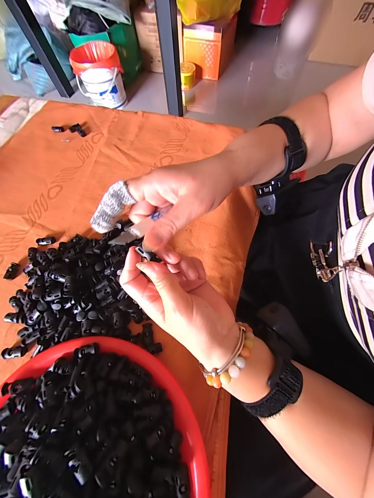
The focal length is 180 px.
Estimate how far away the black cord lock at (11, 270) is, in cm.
29.3
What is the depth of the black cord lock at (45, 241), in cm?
31.2
